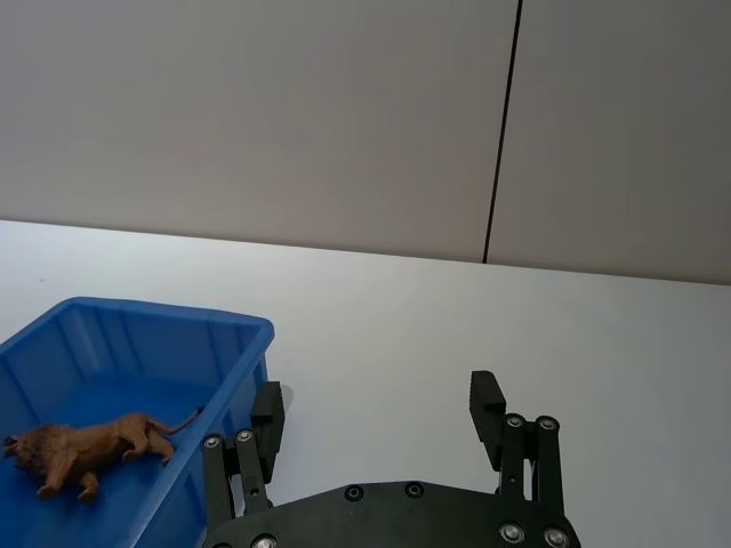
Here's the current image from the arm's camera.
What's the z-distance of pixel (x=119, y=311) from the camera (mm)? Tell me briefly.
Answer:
Looking through the camera, pixel (x=119, y=311) is about 344 mm away.
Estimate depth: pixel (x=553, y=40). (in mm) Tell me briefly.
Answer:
The camera depth at pixel (x=553, y=40) is 419 mm.
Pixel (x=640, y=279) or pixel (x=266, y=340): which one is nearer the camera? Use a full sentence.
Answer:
Weighing pixel (x=640, y=279) against pixel (x=266, y=340) for camera distance, the nearer is pixel (x=266, y=340).
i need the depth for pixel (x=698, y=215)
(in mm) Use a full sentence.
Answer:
Relative to the camera, pixel (x=698, y=215) sits at a depth of 465 mm.
